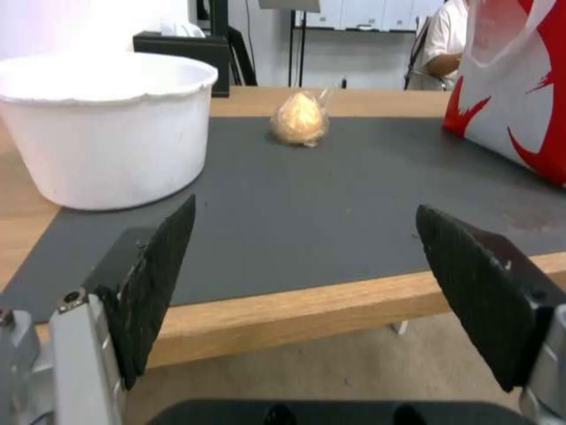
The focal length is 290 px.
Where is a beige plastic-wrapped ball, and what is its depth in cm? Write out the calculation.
Location: (300, 120)
Opposite edges: (273, 114), (327, 118)
Size in the image = sqrt((327 - 273)^2 + (118 - 114)^2) = 54 px
True size: about 9.1 cm
Distance = focal length * true size / size in the image = 290 * 9.1 / 54 = 48.9 cm
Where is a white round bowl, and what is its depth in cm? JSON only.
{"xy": [106, 126], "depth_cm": 26.6}
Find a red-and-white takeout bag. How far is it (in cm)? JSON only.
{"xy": [519, 88], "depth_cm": 41.9}
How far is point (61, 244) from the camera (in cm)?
26.8
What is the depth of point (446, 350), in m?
1.195
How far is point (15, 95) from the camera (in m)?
0.248
